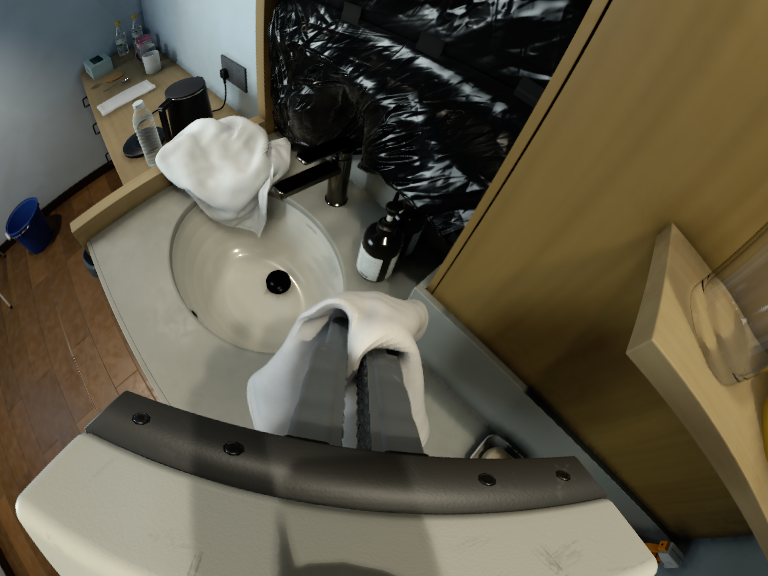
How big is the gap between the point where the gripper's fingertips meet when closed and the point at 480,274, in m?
0.219

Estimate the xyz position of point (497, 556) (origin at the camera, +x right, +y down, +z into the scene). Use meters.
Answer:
(0.021, 0.049, 0.045)

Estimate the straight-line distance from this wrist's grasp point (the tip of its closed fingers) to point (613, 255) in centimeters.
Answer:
22.4

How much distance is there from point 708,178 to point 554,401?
34.9 cm

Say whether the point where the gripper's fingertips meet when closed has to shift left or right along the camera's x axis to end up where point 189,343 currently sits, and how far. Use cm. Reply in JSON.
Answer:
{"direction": "left", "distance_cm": 32.8}

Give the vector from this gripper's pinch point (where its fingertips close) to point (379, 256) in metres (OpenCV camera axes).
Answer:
(0.011, -0.085, 0.364)

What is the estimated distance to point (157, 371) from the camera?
483 millimetres

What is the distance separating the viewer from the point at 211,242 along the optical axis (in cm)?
76.7

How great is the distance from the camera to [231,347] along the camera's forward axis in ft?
1.759

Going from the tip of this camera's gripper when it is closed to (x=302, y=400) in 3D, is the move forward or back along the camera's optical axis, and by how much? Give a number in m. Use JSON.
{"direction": "back", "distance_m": 0.100}

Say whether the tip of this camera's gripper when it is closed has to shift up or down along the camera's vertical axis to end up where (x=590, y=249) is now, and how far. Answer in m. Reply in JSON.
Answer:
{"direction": "up", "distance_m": 0.065}

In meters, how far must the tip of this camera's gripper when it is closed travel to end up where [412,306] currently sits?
0.042

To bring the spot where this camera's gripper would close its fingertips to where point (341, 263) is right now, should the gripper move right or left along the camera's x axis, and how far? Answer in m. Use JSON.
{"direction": "left", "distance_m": 0.066}

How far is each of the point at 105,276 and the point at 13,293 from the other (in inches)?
68.27

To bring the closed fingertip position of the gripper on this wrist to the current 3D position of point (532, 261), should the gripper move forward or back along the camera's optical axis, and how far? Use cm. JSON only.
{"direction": "forward", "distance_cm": 10.3}

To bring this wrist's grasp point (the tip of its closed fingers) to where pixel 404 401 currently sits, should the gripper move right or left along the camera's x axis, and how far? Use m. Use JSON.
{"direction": "right", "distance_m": 0.026}

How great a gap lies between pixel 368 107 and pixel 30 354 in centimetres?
200.9

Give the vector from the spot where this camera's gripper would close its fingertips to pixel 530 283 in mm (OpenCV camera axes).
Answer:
(172, -36, 121)

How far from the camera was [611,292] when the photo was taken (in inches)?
10.09

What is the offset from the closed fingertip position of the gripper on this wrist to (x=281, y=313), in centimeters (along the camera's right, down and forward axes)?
(-22.7, 3.0, 56.8)
